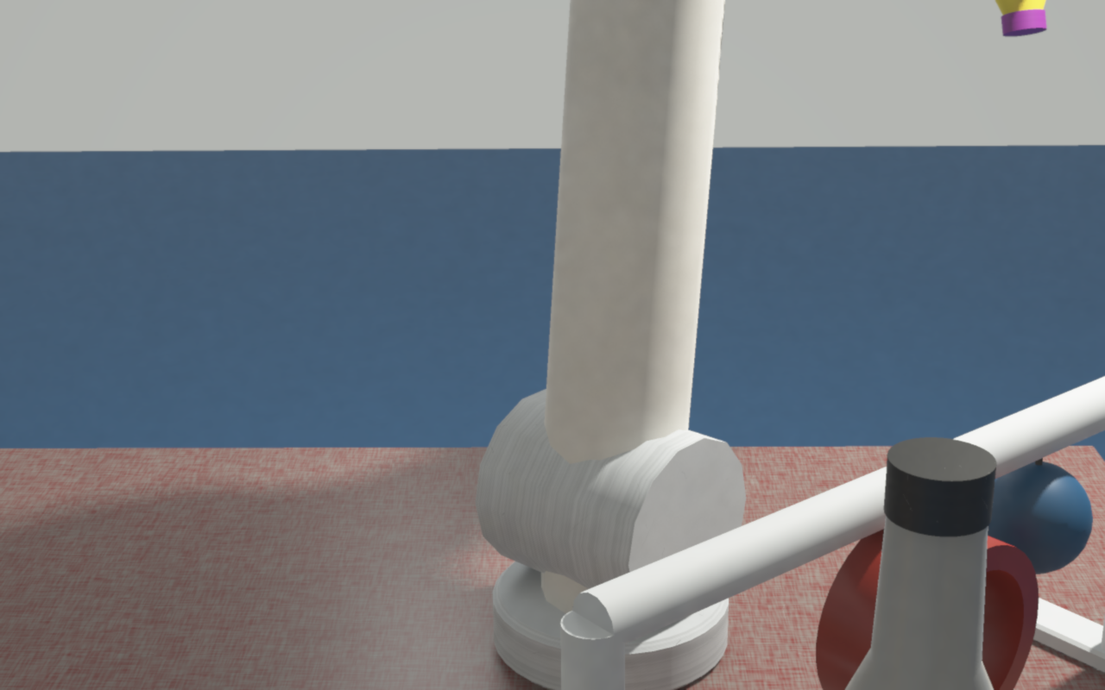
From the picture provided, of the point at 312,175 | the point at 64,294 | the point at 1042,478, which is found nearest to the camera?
the point at 1042,478

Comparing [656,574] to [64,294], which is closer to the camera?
[656,574]

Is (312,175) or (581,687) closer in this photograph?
(581,687)

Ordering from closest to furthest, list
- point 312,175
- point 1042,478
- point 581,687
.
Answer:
point 581,687 → point 1042,478 → point 312,175

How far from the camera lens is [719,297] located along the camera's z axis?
3614 millimetres

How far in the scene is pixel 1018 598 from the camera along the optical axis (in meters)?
0.726

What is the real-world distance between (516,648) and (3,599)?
336 mm

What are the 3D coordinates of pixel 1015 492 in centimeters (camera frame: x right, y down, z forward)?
(22.6, 7.2, 78.1)

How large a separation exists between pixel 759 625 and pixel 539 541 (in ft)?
0.523

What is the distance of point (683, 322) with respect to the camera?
85.6 cm

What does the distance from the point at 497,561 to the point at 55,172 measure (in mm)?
4079

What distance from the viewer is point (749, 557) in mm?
649

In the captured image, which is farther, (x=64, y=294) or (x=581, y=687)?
(x=64, y=294)

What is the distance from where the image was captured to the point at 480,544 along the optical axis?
105.7 cm

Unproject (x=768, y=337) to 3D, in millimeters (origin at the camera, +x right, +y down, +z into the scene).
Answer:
(454, -15, 3358)

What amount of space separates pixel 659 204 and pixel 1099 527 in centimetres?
44.2

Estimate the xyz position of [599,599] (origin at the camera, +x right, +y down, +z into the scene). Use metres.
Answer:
(0.018, 0.097, 0.609)

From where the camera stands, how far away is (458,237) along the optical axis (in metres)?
4.086

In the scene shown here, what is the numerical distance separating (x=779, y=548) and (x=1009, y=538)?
17.8cm

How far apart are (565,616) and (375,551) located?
1.467 feet

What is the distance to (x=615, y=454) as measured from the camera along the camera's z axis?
0.861 metres

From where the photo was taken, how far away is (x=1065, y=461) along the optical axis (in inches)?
46.11

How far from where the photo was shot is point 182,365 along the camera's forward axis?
10.629 feet
